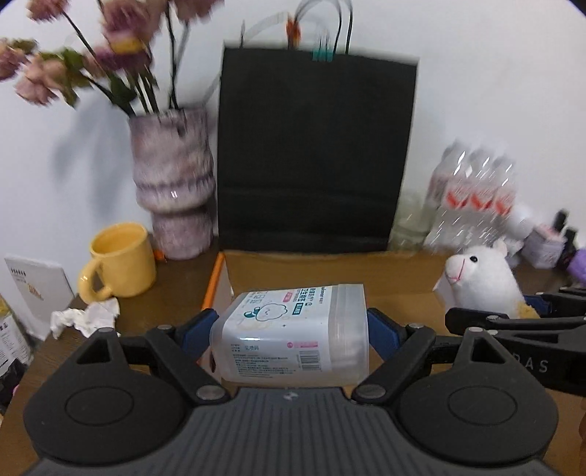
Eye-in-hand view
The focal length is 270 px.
From the camera, how far is point 244,83, in centimeters? Just the number.
=> 29.5
distance from camera to point 260,29, in centimeters? Just the number.
=> 33.5
Looking at this photo, is point 188,86 farther from the camera than point 422,341? Write 1 for yes and 0 for no.
=> 1
What's the range from the camera to point 264,272, in centimeters? Just the number.
=> 34.6
For this image, is point 161,225 less than 60 centimetres away from the camera? Write 1 for yes and 0 for no.
=> 1
